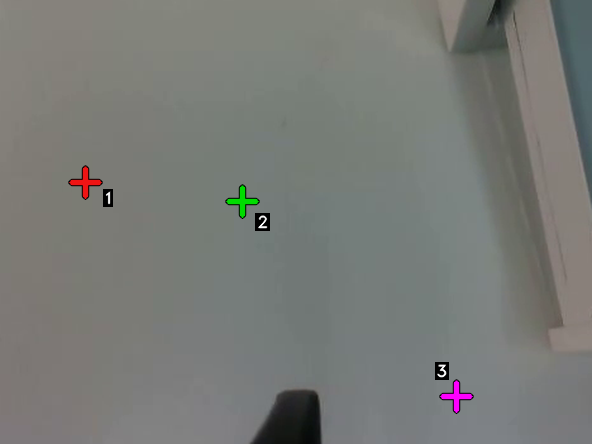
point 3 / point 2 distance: 14.3 centimetres
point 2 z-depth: 39.7 centimetres
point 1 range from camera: 40.3 centimetres
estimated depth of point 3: 36.1 centimetres
